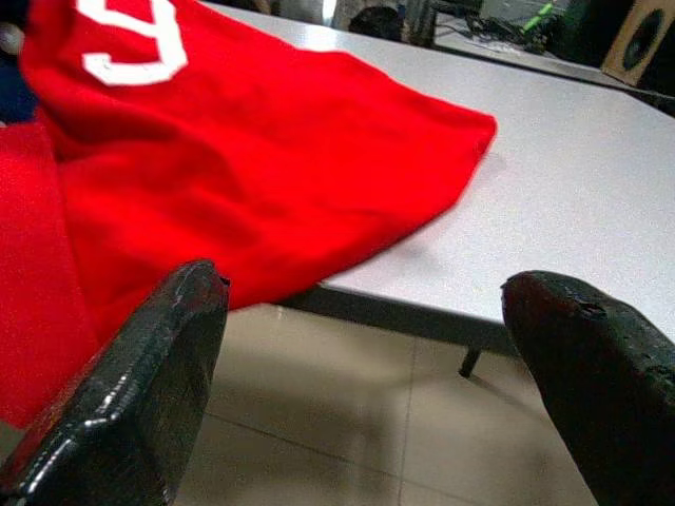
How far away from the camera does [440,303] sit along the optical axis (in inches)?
6.56

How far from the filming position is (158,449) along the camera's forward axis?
6.3 centimetres

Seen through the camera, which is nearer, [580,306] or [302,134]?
[580,306]

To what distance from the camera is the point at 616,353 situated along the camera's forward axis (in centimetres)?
6.7

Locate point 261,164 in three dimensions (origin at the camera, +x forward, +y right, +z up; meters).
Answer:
(0.202, -0.036, 0.040)

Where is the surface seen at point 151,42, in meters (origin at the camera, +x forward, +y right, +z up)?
(0.217, -0.095, 0.106)

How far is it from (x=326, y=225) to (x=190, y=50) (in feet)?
0.428

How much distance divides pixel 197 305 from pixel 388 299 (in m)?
0.100

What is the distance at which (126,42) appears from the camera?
21.0 centimetres

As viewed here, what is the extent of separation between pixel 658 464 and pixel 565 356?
0.77 inches

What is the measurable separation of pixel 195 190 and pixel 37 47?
0.105 m

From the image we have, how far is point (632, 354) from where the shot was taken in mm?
65

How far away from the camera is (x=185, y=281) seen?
2.95 inches

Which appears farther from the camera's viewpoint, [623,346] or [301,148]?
[301,148]

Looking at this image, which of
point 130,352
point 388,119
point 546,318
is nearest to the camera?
point 130,352

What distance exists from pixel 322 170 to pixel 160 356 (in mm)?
164

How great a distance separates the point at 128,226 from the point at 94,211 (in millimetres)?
15

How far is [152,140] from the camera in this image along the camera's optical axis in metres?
0.191

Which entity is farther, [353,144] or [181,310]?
[353,144]

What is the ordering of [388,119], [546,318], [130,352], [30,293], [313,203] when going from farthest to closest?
[388,119]
[313,203]
[30,293]
[546,318]
[130,352]

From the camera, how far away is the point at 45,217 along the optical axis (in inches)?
6.10

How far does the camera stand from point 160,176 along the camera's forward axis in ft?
0.599

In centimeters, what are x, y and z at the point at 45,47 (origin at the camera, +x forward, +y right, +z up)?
(19.9, -13.6, 9.4)
